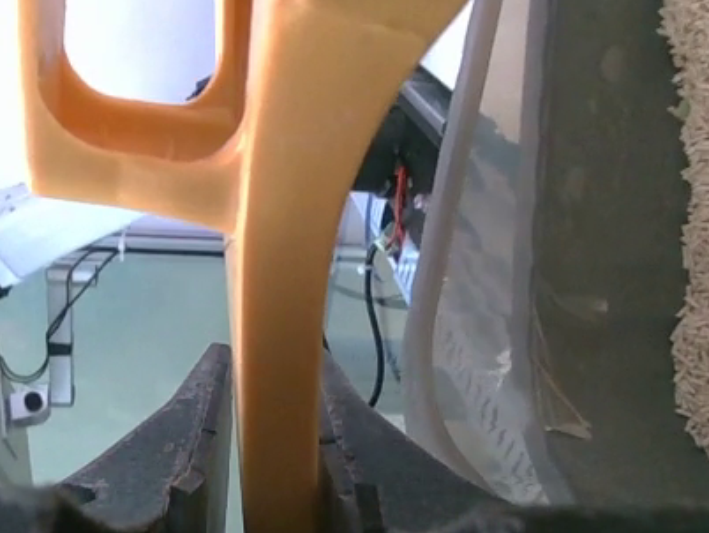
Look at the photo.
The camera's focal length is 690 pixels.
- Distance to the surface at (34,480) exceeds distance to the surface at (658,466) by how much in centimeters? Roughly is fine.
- 77 cm
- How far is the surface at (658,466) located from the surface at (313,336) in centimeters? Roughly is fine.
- 18 cm
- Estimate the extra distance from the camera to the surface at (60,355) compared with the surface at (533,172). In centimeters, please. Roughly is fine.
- 64 cm
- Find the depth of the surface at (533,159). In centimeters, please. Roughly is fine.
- 23 cm
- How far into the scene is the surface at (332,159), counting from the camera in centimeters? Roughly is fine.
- 7 cm
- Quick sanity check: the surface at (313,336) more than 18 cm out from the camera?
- No
